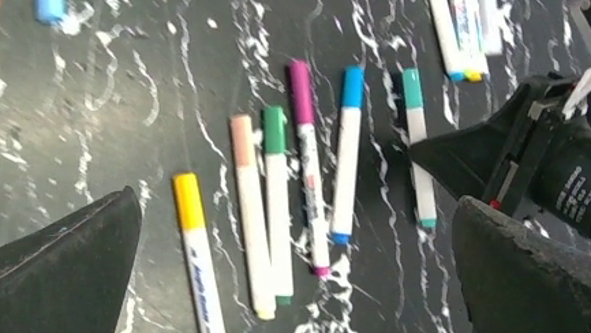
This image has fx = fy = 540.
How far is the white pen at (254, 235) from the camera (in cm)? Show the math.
Real size ~ 12.3 cm
Edges: (240, 115), (265, 318)
Size in pixels = sqrt((265 - 240)**2 + (318 - 115)**2) = 205 px
Distance from the camera = focal length * real size / size in pixels = 540 * 12.3 / 205 = 32.4 cm
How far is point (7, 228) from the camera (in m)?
0.247
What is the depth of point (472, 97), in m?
0.475
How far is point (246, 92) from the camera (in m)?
0.332
